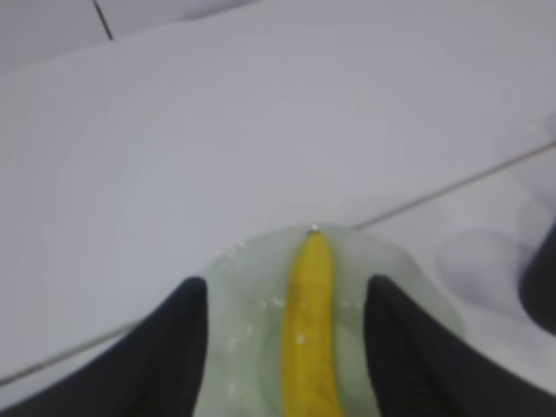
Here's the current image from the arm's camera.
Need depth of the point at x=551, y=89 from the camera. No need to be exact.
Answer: 21 inches
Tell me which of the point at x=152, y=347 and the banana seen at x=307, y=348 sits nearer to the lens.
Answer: the point at x=152, y=347
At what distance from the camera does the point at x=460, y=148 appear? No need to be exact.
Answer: 20 inches
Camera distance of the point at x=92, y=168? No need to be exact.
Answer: 22 inches
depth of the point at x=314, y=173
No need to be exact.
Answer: 20 inches
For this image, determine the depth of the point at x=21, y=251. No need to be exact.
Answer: 19 inches
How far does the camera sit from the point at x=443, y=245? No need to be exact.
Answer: 16 inches
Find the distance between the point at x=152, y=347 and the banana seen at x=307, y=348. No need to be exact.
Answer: 10 inches
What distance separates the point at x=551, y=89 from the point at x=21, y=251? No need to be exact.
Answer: 26 inches
